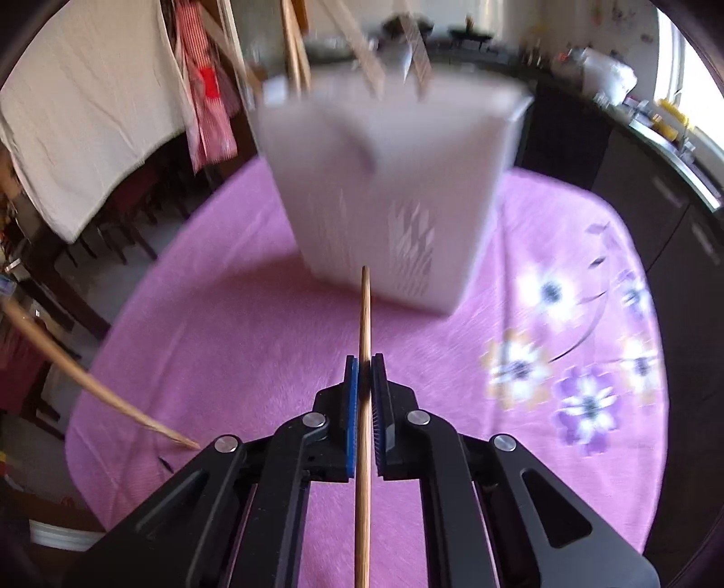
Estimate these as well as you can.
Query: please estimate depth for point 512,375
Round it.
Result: Roughly 17 cm.
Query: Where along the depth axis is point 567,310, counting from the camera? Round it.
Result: Roughly 20 cm from the viewpoint.
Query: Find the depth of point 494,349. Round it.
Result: It's 19 cm away.
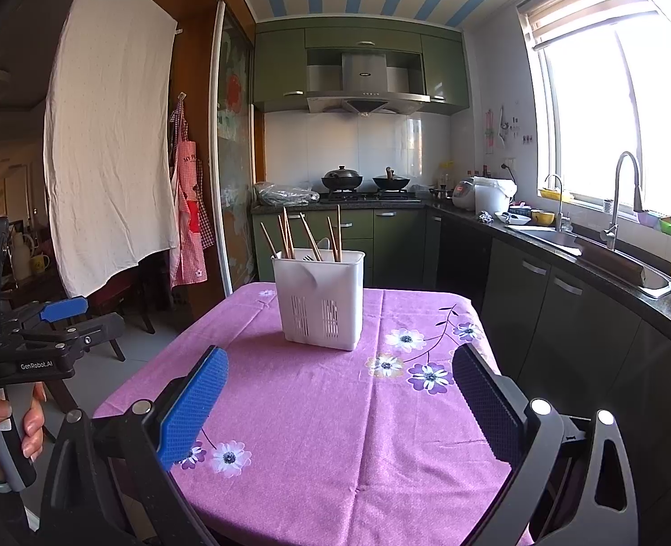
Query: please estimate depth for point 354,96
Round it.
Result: Roughly 176 cm.
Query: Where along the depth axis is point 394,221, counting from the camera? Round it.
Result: Roughly 198 cm from the viewpoint.
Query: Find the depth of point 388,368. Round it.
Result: It's 41 cm away.
